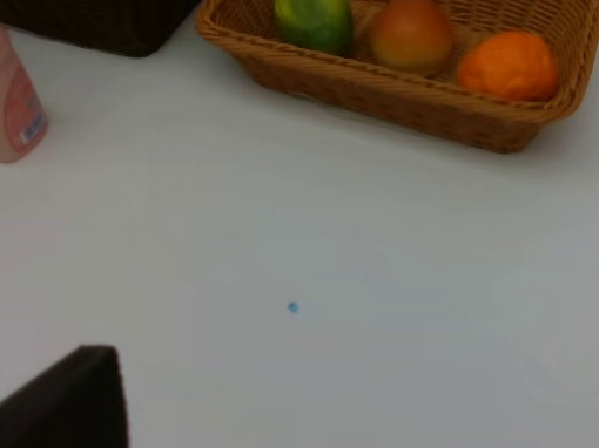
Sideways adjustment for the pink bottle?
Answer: left: 0.23 m
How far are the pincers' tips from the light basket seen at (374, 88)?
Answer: 0.39 m
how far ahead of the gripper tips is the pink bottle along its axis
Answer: 0.37 m
